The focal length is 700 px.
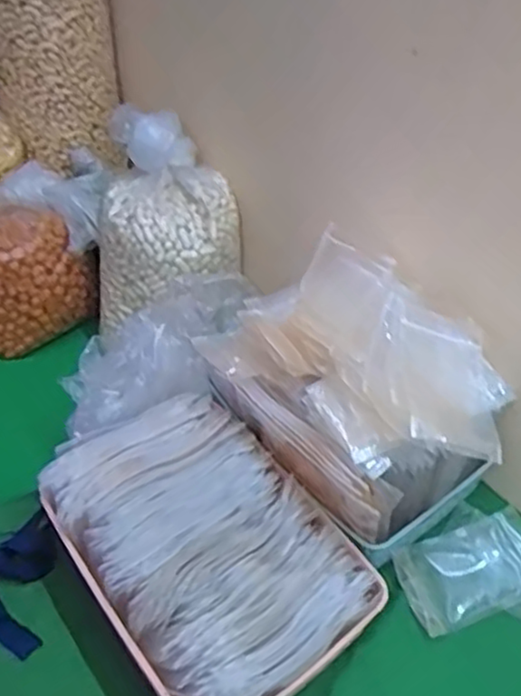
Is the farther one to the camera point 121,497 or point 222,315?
point 222,315

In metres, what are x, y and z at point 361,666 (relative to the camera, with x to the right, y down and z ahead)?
(0.100, 0.313, 0.702)

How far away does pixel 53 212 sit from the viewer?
3.469 feet

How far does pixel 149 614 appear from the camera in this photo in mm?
647

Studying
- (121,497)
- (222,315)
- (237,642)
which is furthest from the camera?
(222,315)

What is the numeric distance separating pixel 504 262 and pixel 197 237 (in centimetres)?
44.7

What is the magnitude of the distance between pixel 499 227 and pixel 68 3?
75.6cm

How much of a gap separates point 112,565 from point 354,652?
0.256m

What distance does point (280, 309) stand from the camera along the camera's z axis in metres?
0.776

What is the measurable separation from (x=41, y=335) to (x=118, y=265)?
0.636 ft

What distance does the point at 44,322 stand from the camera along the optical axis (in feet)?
3.661

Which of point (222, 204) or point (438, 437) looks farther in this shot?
point (222, 204)

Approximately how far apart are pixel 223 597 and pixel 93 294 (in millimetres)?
640

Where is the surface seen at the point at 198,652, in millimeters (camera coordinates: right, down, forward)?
(-53, 266, 630)

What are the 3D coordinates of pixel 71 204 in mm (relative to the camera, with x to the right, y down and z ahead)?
(-294, -225, 1094)

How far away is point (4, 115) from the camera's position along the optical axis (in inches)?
46.15

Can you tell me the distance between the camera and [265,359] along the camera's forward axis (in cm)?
74.4

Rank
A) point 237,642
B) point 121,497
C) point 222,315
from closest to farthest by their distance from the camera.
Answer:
point 237,642 < point 121,497 < point 222,315

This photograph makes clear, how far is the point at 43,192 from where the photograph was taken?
1077 millimetres

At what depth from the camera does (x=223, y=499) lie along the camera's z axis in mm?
724

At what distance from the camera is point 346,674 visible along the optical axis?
2.288 ft

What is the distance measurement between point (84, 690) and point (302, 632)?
0.229 metres
